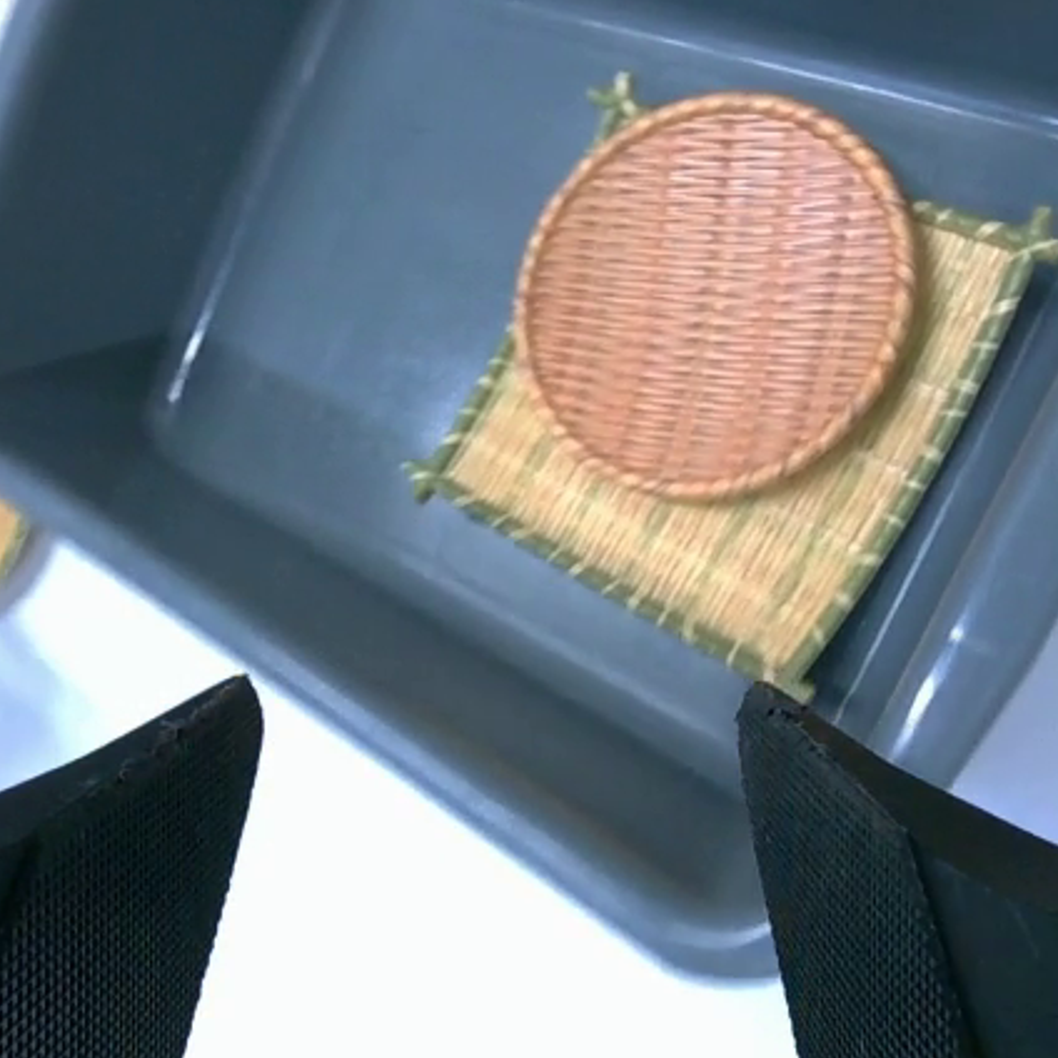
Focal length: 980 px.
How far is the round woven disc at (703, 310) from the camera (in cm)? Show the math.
Physical size: about 17.0 cm
Edges: (588, 452), (850, 131)
Apparent size = sqrt((850 - 588)^2 + (452 - 131)^2) = 414 px
Depth = focal length * physical size / apparent size = 980 * 17.0 / 414 = 40.2 cm
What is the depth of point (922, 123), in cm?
41.9
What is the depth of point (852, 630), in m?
0.414
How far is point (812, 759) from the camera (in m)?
0.110
